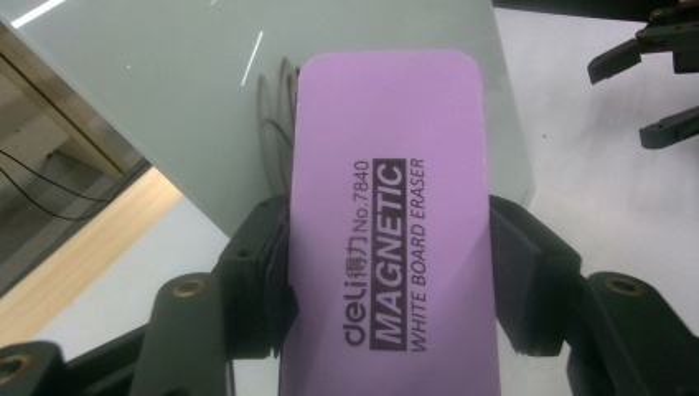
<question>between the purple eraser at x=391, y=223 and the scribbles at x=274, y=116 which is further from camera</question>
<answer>the scribbles</answer>
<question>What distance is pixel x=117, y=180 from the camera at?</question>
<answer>approximately 135.9 cm</answer>
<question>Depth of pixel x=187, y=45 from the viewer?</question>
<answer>approximately 10.5 cm</answer>
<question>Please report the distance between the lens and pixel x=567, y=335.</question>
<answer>approximately 7.1 cm</answer>
